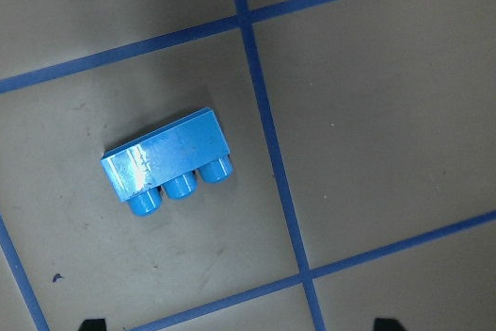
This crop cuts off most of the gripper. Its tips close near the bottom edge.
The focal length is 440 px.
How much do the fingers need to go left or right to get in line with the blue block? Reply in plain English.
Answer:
About 4.9 centimetres to the left.
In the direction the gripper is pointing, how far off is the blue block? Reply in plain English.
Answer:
About 18.3 centimetres, forward only.
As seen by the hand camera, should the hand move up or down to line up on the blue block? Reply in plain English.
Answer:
Up, as the camera sees it.
